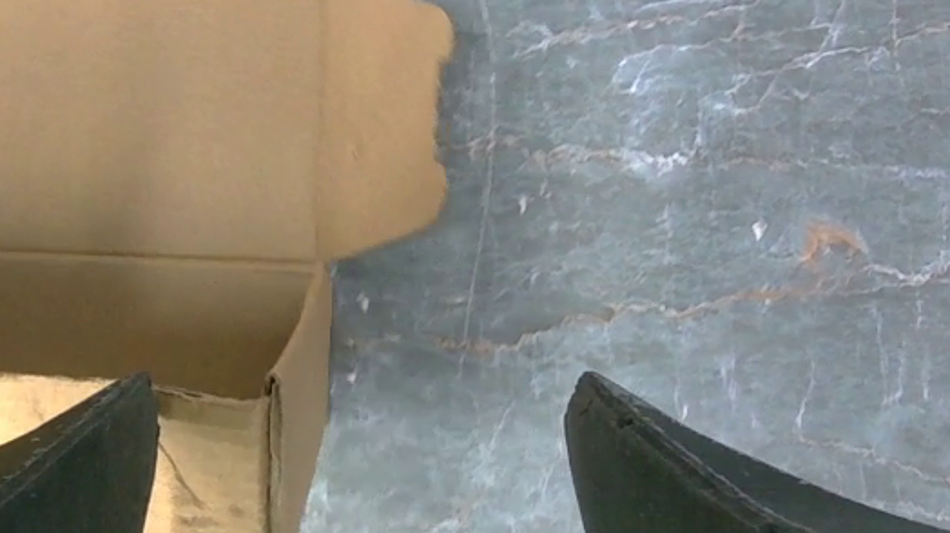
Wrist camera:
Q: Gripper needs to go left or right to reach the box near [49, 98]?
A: left
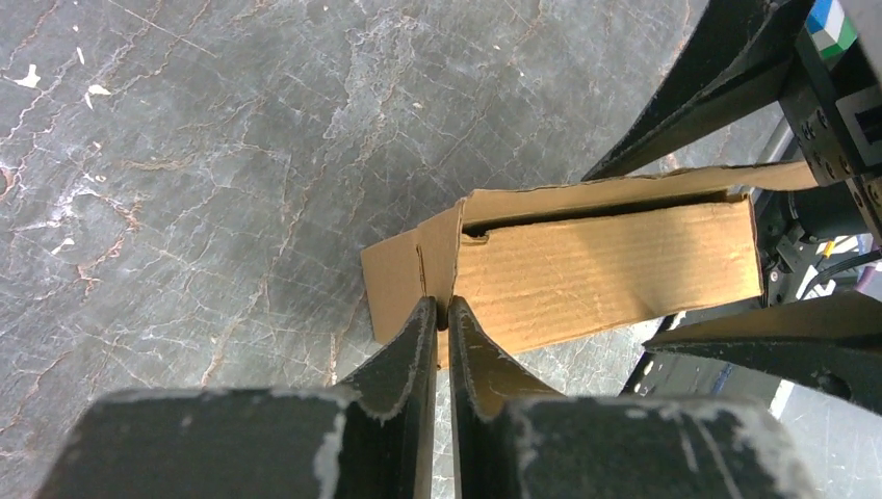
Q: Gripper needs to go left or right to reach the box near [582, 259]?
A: right
